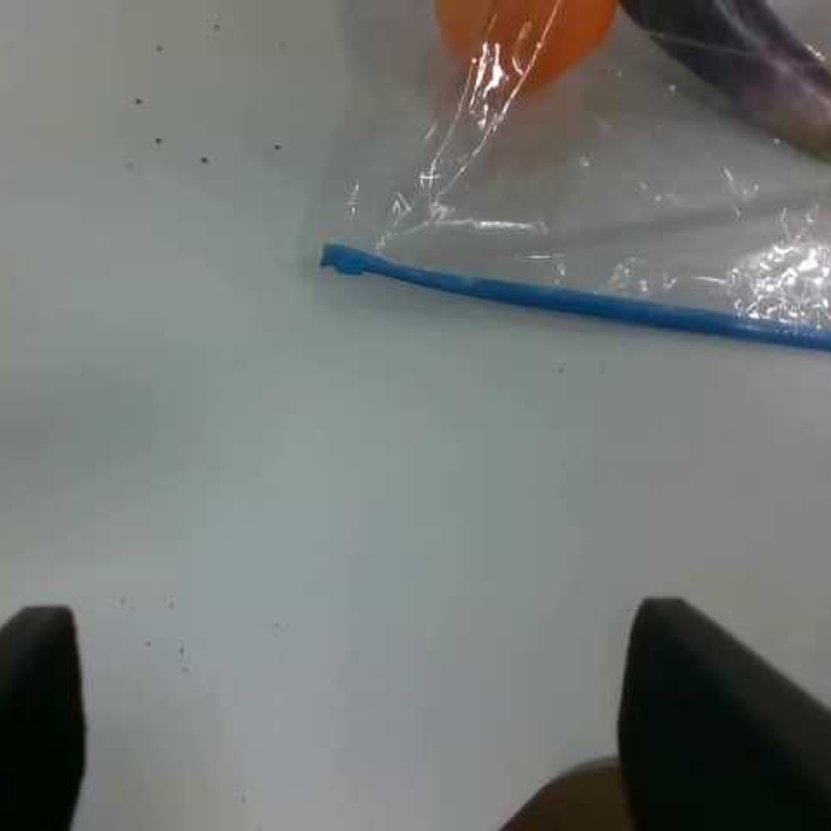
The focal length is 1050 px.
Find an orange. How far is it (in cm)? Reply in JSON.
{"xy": [525, 32], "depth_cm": 43.4}
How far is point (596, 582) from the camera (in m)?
0.384
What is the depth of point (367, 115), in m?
0.447
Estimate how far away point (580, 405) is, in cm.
41.3
